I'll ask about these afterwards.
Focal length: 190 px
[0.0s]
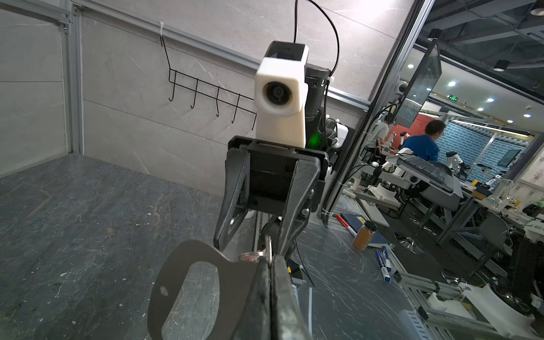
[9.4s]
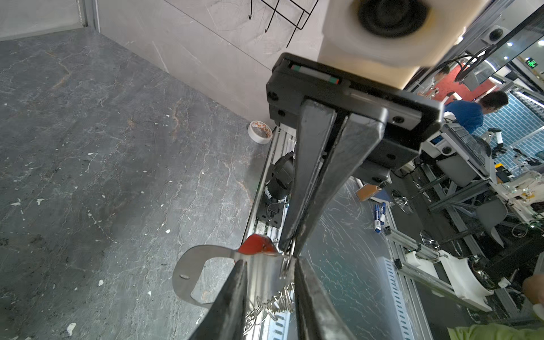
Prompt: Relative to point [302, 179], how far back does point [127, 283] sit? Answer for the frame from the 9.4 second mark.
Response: 21cm.

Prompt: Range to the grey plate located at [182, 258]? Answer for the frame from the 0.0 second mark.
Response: It's 12cm away.

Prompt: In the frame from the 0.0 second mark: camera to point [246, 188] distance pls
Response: Point [246, 188] sits about 18cm away.

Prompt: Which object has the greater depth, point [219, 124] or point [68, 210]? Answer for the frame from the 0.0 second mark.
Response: Point [219, 124] lies farther out.

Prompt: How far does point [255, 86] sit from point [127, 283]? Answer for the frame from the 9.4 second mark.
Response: Roughly 63cm in a straight line.

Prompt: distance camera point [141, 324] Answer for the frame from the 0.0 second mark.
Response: 34cm or so.

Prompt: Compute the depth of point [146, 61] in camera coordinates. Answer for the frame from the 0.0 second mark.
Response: Its depth is about 65cm.

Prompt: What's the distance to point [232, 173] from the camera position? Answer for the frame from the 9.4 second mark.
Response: Roughly 55cm from the viewpoint.

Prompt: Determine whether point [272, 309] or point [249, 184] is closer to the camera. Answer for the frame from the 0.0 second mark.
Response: Point [272, 309] is the nearer one.

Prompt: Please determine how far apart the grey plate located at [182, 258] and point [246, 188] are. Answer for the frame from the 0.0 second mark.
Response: About 8cm apart.

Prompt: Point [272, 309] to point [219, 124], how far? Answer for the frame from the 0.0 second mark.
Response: Around 70cm.

